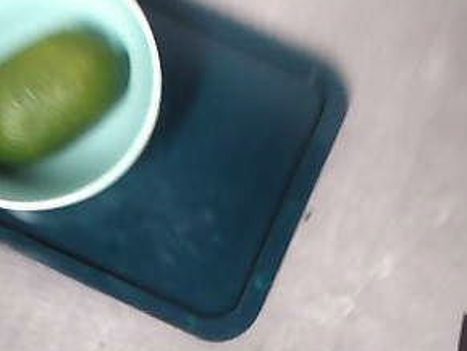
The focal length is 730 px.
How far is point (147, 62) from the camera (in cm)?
33.6
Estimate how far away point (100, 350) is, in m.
0.377
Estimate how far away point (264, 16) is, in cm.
40.2
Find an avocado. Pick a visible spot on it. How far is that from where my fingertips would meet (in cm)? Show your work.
Where the fingertips would meet: at (198, 336), depth ≈ 12.3 cm
Avocado: at (44, 96), depth ≈ 33.4 cm
Ahead = object depth - fingertip depth = 33.4 - 12.3 = 21.1 cm
Right of the fingertips ≈ -6.9 cm
Down from the fingertips ≈ -6.0 cm
Distance = √(ahead² + right² + down²) = √(21.1² + (-6.9)² + (-6.0)²) = 23.0 cm
